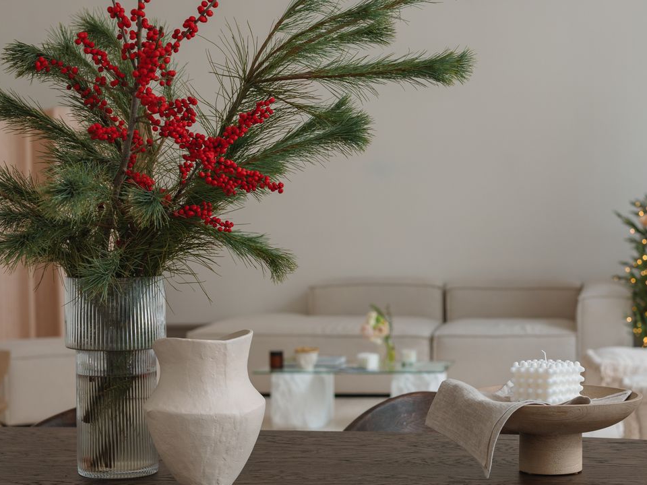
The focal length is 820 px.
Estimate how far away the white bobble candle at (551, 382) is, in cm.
105.0
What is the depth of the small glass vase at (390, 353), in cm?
437.5
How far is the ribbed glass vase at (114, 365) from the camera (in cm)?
104.2
